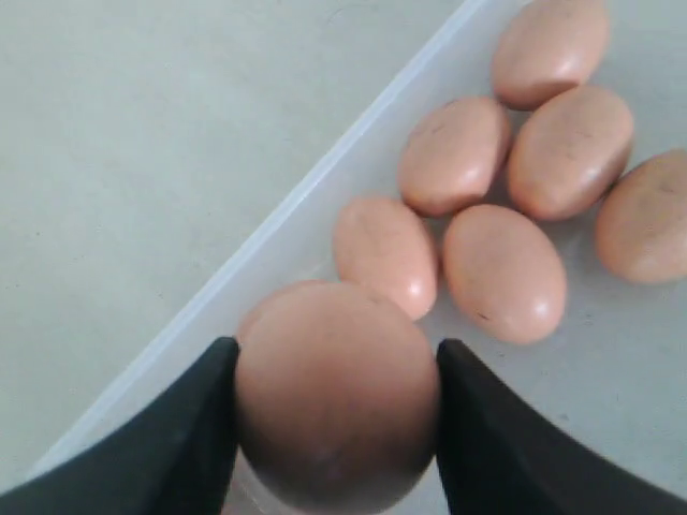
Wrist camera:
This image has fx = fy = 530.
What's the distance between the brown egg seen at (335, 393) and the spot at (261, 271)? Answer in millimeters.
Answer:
177
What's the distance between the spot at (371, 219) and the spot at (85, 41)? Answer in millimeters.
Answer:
239
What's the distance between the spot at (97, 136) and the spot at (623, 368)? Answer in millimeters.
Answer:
293
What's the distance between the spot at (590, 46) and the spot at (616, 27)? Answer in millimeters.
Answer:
56
